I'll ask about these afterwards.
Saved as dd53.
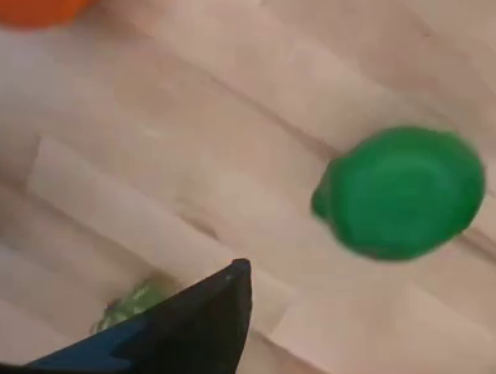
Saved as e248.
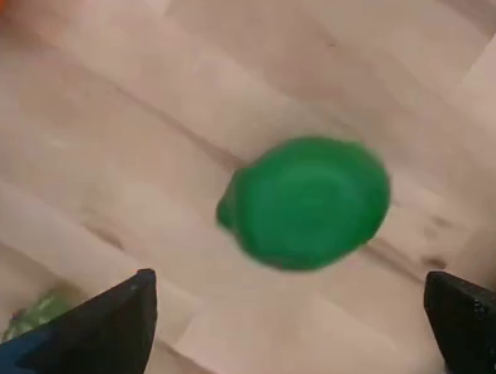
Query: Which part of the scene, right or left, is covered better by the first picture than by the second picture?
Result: left
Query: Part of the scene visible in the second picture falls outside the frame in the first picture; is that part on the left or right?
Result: right
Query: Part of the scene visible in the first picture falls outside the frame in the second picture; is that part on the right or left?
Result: left
